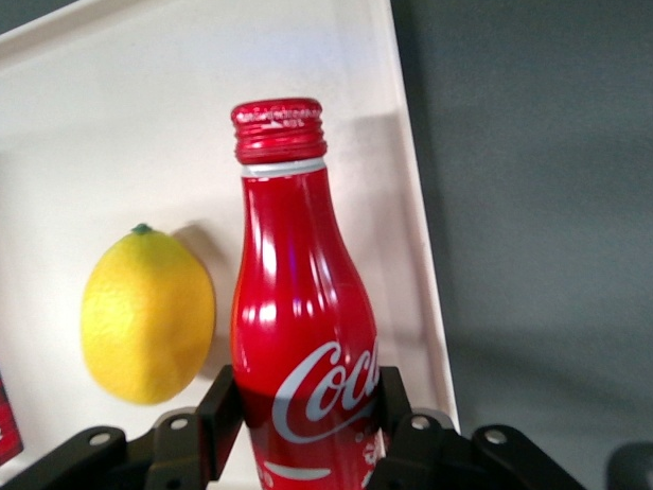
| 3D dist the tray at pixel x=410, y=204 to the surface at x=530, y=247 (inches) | 2 |
